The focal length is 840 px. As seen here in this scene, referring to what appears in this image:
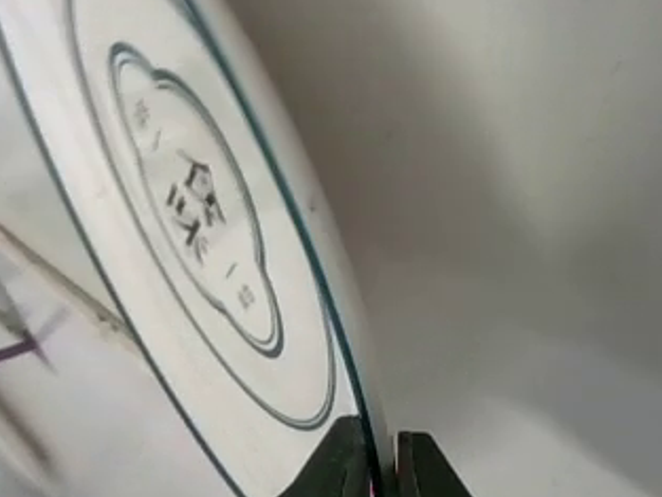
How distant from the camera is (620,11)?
98 mm

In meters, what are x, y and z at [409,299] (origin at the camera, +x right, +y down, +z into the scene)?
(0.016, 0.010, 0.169)

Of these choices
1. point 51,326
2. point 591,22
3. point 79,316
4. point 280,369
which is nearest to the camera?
point 591,22

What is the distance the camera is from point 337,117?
15.3 cm

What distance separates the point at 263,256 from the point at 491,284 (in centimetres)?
6.1

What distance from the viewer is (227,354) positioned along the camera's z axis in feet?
0.74

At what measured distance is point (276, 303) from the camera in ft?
0.64

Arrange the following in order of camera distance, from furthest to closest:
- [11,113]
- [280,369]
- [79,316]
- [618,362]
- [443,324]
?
[79,316] → [11,113] → [280,369] → [443,324] → [618,362]

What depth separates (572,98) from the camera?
0.11 m

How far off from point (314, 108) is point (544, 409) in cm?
7.2

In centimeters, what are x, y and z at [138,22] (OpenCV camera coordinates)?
(-4.0, -4.7, 18.3)

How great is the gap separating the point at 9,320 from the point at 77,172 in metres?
0.30

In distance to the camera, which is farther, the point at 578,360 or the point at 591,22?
the point at 578,360

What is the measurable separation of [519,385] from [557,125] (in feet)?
0.20

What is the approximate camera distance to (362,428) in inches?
5.25

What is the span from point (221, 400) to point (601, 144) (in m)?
0.16

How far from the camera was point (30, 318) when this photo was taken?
48.2cm

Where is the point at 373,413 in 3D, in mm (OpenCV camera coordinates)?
(7, 26, 131)

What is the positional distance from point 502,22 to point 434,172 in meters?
0.03

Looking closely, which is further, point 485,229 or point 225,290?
point 225,290

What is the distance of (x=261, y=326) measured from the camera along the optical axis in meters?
0.20

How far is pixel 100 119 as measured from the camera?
220 millimetres
